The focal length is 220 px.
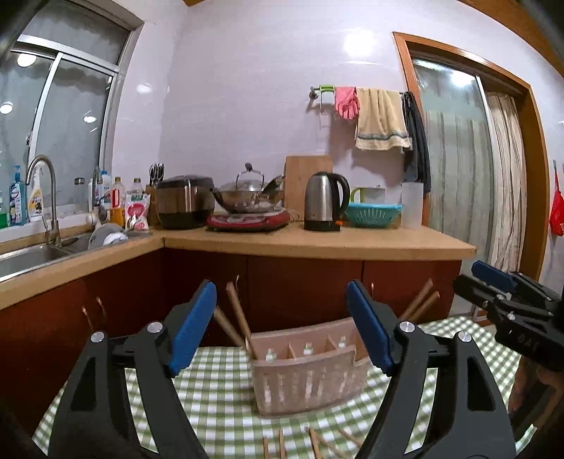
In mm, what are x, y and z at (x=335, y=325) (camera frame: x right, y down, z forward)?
(82, 150, 303)

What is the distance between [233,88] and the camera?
1.191 m

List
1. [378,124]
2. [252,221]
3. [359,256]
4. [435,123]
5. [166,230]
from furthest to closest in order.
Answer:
1. [435,123]
2. [378,124]
3. [166,230]
4. [252,221]
5. [359,256]

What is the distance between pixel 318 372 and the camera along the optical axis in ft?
0.778

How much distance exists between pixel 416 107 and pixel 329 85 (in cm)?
50.5

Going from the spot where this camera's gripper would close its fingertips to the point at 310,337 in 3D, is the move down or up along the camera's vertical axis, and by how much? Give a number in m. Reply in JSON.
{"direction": "down", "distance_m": 0.129}

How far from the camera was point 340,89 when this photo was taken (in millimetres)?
971

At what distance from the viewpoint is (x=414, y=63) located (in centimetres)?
105.7

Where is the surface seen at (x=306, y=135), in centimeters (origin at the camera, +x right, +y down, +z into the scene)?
(13.3, -51.9, 114.6)

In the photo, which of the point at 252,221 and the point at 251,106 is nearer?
the point at 252,221

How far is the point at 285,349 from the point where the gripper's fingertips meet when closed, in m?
0.216

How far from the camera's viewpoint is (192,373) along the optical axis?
338mm

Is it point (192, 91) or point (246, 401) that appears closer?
point (246, 401)

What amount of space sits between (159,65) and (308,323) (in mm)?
1963

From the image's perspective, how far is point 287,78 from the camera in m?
1.110

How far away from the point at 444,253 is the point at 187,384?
2.480 feet

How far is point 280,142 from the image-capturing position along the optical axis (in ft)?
3.876

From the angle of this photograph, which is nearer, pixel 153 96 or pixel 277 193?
pixel 277 193

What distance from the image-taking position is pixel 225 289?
0.740m

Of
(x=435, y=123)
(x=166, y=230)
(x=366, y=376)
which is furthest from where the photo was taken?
(x=435, y=123)

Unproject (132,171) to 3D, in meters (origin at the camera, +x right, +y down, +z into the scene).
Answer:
(-0.976, -0.366, 1.140)

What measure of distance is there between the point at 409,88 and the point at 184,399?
5.295ft

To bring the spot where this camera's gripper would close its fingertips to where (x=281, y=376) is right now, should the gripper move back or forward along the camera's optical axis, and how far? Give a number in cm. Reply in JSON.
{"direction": "forward", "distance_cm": 9.8}

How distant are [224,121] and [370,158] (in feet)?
3.007

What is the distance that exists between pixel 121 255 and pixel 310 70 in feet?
4.452

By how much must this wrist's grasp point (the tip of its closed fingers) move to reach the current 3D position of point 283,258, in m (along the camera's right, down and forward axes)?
(0.005, 0.059, 0.537)

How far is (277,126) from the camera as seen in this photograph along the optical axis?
1.172 meters
